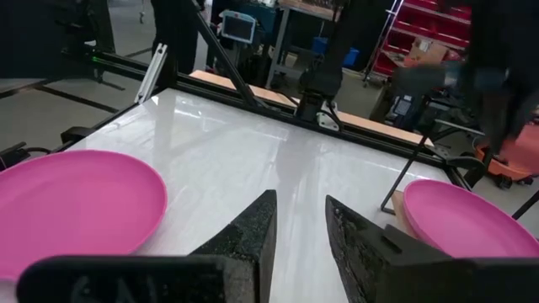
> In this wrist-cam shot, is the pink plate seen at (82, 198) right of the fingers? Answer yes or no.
No.
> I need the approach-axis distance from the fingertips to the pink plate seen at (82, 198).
Roughly 204 mm.
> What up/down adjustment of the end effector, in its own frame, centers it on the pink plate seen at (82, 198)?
118 mm down.
